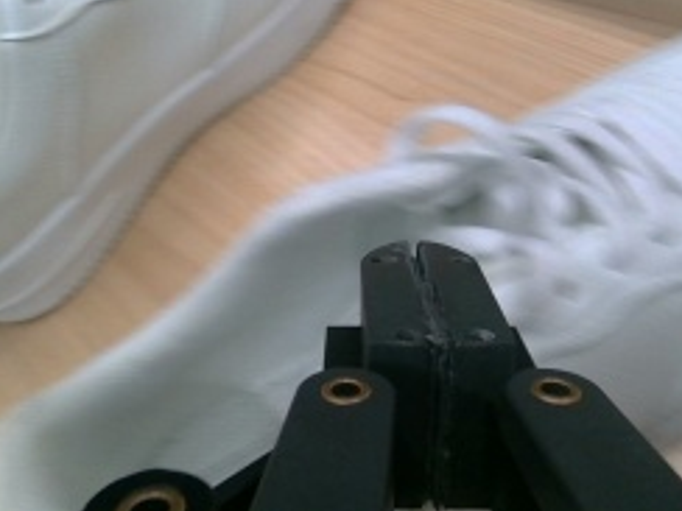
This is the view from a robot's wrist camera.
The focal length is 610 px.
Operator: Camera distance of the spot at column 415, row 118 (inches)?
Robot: about 10.5 in
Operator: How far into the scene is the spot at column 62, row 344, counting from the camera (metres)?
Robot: about 0.270 m
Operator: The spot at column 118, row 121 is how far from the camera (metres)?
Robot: about 0.254 m
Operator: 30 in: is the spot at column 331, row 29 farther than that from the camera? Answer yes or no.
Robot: no
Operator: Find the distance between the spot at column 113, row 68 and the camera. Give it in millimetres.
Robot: about 242 mm
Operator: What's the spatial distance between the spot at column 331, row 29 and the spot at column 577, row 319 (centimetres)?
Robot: about 23.1 cm
